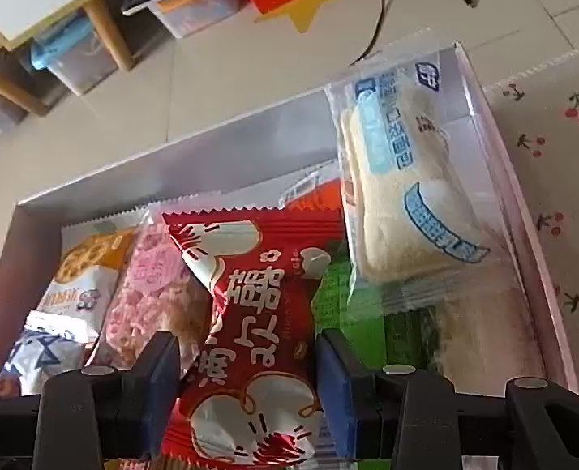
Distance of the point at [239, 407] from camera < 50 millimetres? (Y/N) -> N.
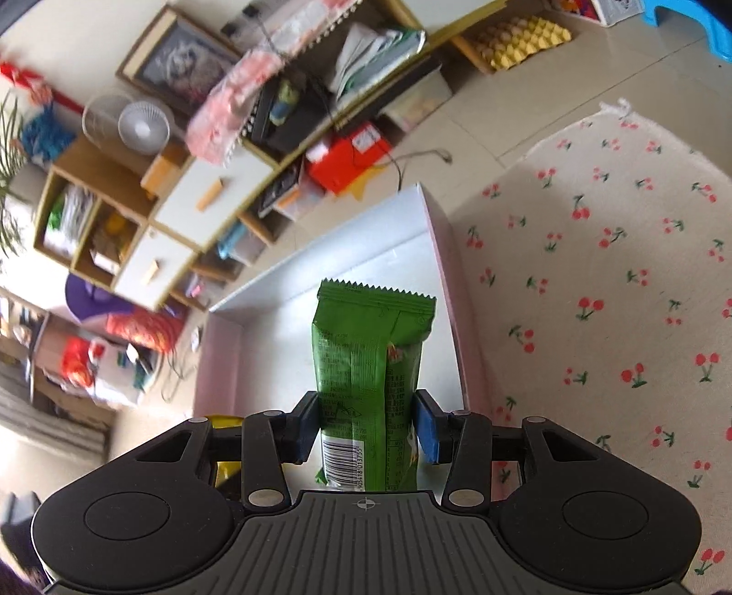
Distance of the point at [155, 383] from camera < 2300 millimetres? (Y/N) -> Y.
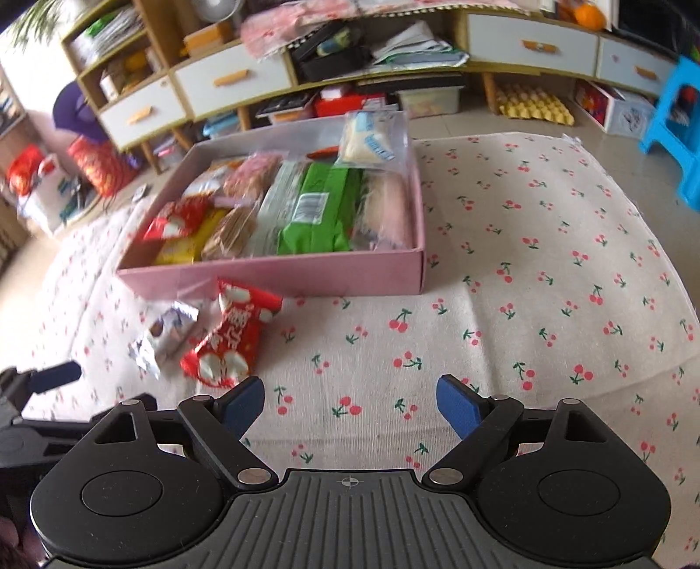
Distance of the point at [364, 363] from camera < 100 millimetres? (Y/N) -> N.
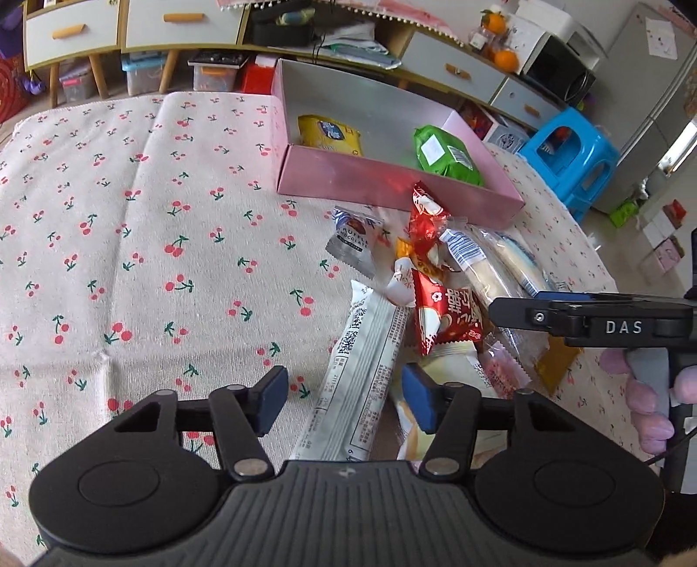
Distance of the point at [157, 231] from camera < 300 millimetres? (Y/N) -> Y.
